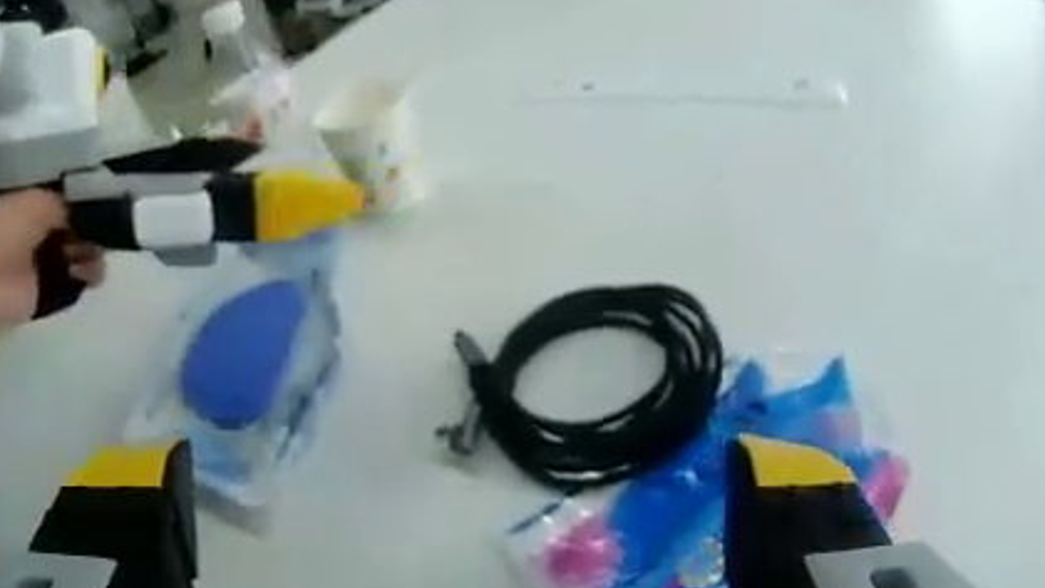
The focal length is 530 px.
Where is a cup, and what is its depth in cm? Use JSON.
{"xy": [363, 127], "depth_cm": 33.0}
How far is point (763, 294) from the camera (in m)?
0.23
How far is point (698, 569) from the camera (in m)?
0.13
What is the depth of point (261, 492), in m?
0.21
